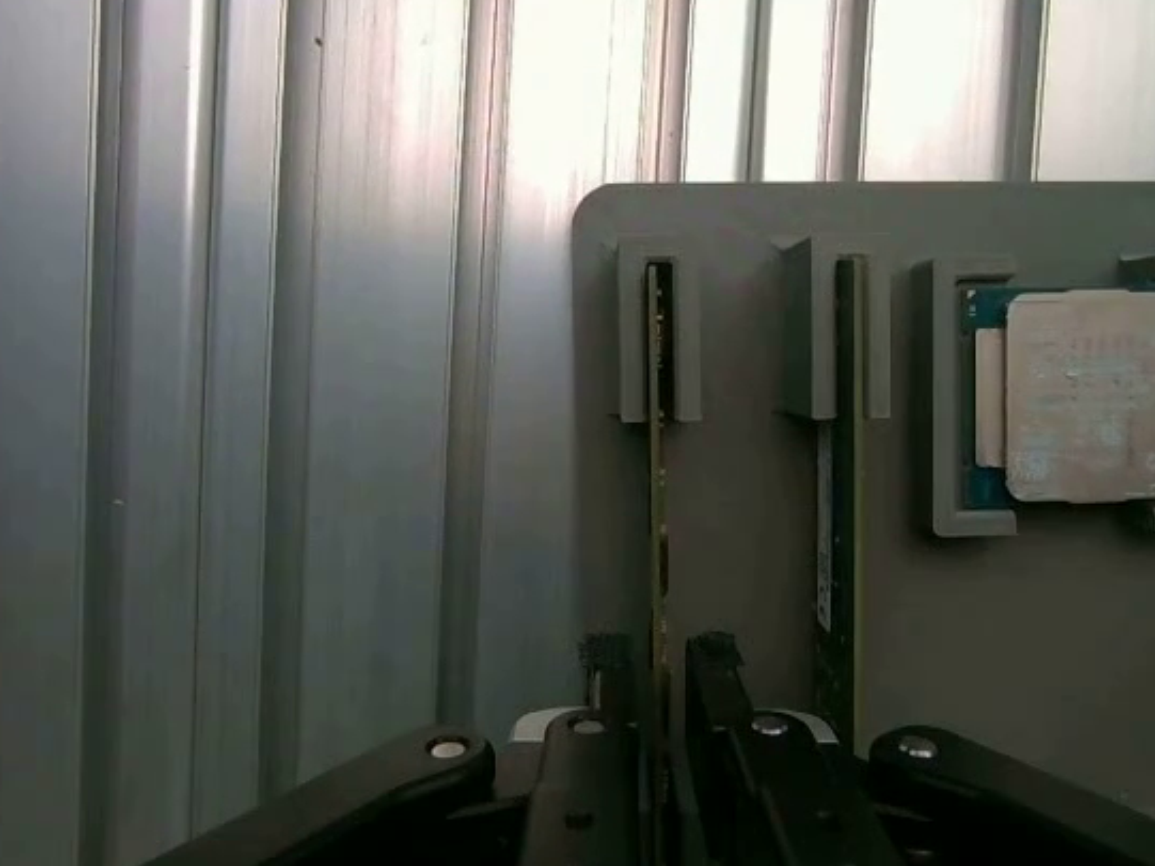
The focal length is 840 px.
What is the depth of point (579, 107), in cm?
18.6
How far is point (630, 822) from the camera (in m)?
0.084
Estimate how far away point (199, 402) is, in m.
0.185
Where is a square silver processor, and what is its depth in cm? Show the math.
Pixel: (1102, 406)
Endpoints: (1101, 291), (1101, 502)
Apparent span = 502 - 291 = 211 px
True span: about 4.3 cm
Distance from the camera = focal length * true span / apparent span = 840 * 4.3 / 211 = 17.1 cm
